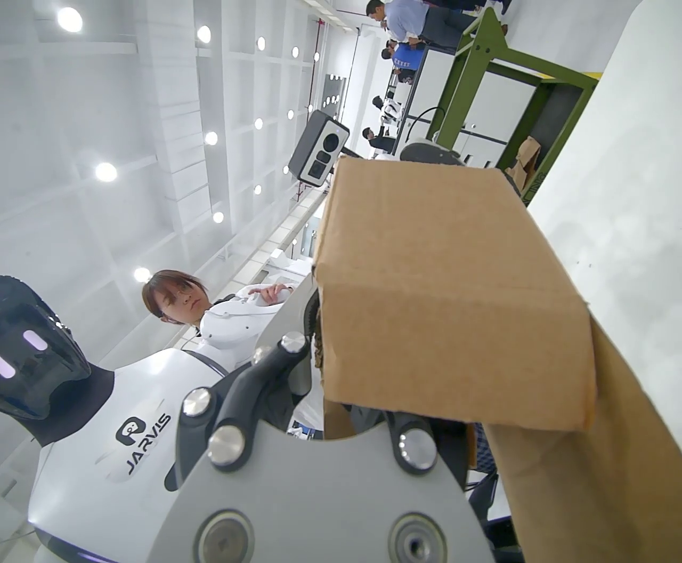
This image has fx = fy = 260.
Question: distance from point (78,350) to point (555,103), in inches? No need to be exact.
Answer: Looks like 50 inches.

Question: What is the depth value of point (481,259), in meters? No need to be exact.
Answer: It's roughly 0.08 meters from the lens.

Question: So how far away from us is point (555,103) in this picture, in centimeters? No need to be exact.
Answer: 67 centimeters from the camera.

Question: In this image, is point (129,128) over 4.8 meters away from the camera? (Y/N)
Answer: N

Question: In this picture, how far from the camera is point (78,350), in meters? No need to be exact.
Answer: 0.40 meters, roughly.

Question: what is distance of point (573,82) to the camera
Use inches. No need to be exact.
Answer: Point (573,82) sits about 20 inches away.

